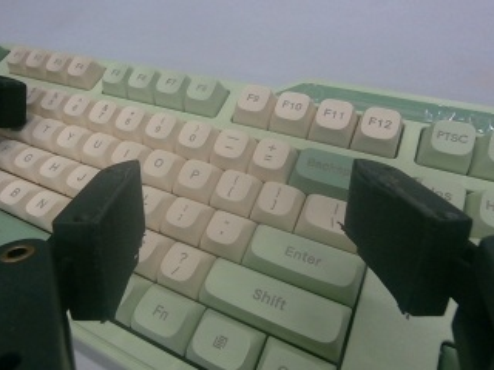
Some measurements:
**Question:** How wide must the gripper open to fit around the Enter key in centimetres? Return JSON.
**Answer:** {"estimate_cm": 1.6}

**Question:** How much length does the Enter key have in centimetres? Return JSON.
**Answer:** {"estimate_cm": 3.9}

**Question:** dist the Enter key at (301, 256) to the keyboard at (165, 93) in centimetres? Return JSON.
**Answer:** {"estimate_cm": 10.7}

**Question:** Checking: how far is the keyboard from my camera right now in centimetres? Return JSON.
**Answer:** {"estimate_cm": 17.3}

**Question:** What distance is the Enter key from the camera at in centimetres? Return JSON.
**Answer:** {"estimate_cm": 11.9}

